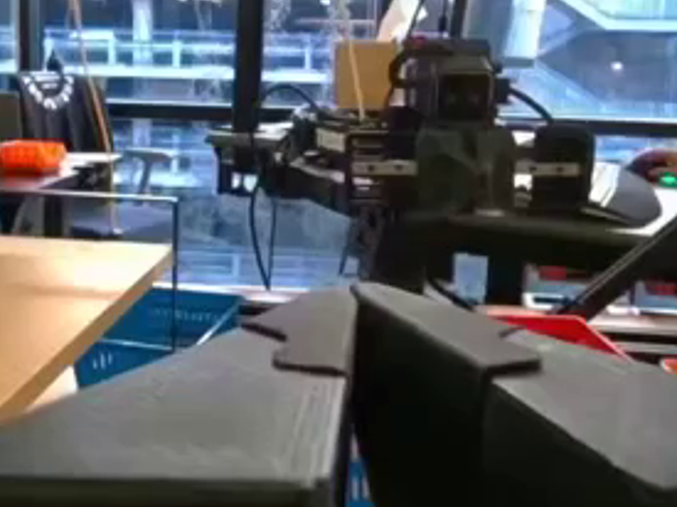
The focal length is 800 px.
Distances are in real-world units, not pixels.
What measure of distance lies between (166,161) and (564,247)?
2283 millimetres

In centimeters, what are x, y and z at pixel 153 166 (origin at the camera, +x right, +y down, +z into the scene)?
(-74.6, -35.0, 314.1)

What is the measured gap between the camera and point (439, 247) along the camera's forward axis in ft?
2.527

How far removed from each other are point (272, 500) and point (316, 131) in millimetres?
835

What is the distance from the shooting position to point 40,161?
236.1cm

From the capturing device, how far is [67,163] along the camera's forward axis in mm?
2522

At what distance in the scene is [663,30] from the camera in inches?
120.49

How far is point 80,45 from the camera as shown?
2.968 m

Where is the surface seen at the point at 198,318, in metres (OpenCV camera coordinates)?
(-0.135, 0.061, 0.760)

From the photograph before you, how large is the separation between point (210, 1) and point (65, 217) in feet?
3.269

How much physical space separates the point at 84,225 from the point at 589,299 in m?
2.359

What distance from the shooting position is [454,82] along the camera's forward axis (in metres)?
0.634

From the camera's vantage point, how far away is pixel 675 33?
3064mm

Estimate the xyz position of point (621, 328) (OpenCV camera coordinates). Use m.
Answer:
(0.289, 0.076, 0.855)

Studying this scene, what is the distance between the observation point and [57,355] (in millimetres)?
352

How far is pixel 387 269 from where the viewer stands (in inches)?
30.03
